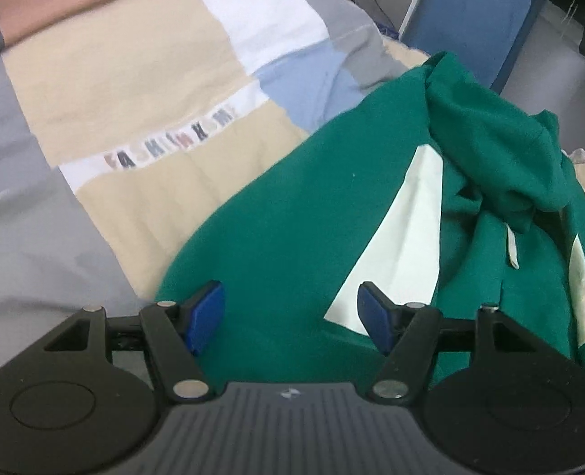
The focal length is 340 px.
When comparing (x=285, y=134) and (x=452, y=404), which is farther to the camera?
(x=285, y=134)

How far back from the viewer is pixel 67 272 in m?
0.150

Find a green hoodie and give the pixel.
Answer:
(292, 220)

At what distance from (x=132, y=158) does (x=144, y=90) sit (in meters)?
0.064

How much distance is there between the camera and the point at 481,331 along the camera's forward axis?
8.0 cm

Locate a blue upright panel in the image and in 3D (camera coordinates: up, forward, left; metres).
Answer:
(468, 25), at (0.778, 0.970, -0.666)

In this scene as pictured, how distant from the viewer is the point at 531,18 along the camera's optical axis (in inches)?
57.02

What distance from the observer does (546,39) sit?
1532mm

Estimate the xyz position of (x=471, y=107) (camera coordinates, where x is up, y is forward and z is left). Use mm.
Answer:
(129, 294, -183)

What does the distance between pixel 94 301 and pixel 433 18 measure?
1.358 meters

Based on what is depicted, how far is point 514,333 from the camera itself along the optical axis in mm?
79

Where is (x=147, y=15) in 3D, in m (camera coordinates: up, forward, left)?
(0.196, 0.237, 0.130)

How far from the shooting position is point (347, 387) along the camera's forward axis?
6.4 centimetres

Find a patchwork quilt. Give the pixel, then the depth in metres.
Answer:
(111, 106), 0.209 metres

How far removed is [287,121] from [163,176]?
0.130 meters

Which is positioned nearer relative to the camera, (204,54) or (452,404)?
(452,404)

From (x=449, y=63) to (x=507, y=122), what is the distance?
16.8cm

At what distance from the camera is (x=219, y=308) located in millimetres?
127

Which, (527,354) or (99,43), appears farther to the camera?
(99,43)

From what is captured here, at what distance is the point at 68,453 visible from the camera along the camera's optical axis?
4.0 centimetres
